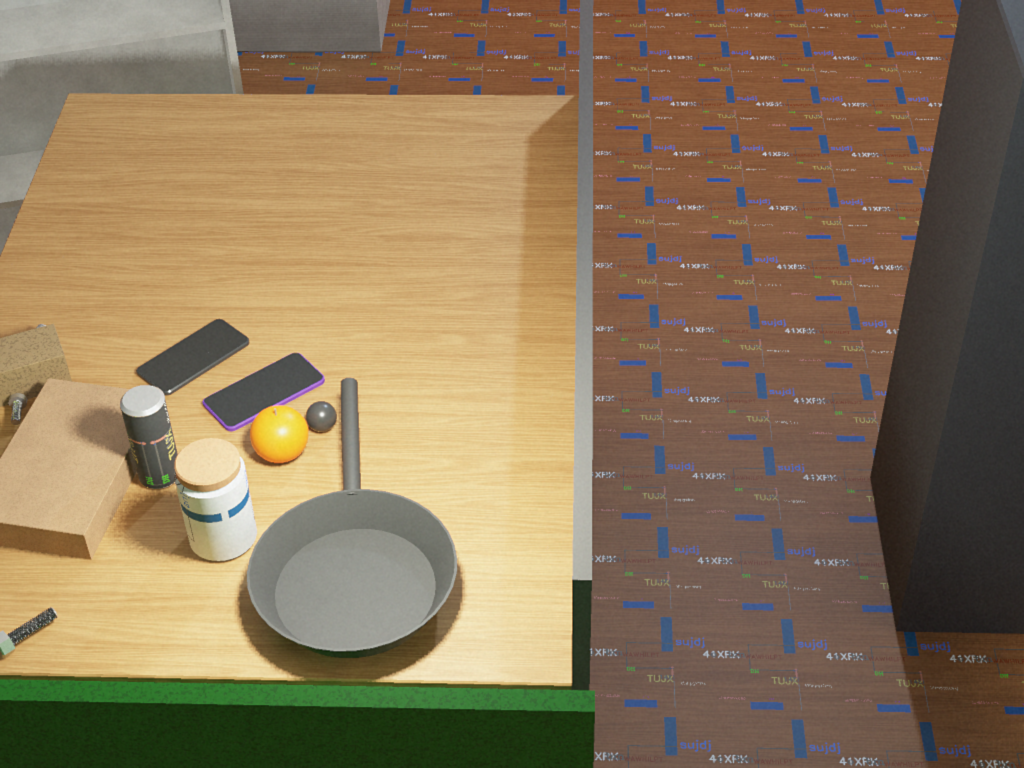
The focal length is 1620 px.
**Question:** I'm checking: the pan near (352, 562) further than 0.8m from the camera?
**Answer:** yes

**Question:** I'm checking: the ball near (321, 416) further than 1.2m from the camera?
**Answer:** yes

**Question:** I'm checking: the bolt near (25, 631) further than 0.8m from the camera?
**Answer:** yes

**Question:** I'm checking: the spot at (190, 516) further than 3m from the camera?
**Answer:** no

**Question:** I'm checking: the box near (65, 470) further than 0.9m from the camera?
**Answer:** yes

**Question:** I'm checking: the spot at (111, 131) further than 5m from the camera?
**Answer:** no

